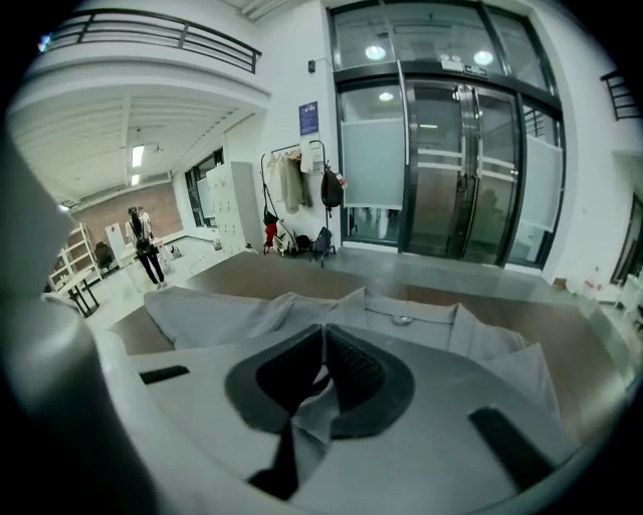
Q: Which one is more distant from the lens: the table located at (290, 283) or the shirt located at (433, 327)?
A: The table, by depth.
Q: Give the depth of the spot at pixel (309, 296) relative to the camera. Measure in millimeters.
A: The camera is 306 millimeters from the spot at pixel (309, 296).
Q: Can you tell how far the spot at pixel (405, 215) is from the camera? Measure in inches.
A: Maybe 73.1 inches.
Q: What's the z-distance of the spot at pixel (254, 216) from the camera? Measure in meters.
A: The spot at pixel (254, 216) sits about 2.611 meters away.
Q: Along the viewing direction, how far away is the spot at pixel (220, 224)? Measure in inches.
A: Estimated at 104.9 inches.
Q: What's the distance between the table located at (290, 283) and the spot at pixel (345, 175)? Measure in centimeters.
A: That's roughly 214.1 centimeters.
